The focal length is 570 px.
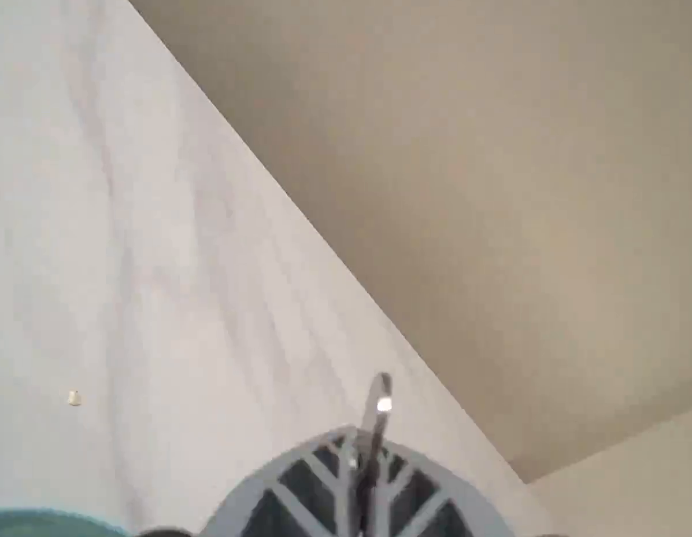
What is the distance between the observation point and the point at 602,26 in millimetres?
801

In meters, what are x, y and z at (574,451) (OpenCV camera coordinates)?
(0.571, 0.454, 1.341)

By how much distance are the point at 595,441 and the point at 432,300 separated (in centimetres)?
62.9

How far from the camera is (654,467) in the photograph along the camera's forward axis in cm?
123.8

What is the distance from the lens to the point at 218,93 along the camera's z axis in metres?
0.859

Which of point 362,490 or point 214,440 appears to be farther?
point 214,440

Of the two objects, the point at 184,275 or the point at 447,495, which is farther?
the point at 184,275

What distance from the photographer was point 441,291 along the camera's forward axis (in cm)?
106.7

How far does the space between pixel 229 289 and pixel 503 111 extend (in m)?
0.578

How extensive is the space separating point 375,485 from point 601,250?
3.406 feet

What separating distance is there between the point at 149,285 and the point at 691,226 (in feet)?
3.220

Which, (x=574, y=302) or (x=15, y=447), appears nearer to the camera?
(x=15, y=447)

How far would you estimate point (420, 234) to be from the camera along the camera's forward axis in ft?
3.276

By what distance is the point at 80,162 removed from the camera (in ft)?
1.355

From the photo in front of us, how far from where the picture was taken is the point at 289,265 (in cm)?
65.3

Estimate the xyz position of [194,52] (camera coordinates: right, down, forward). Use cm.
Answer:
(-22.5, -32.1, 82.4)

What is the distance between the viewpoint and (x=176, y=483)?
0.328 metres

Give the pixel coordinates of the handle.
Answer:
[382, 400]
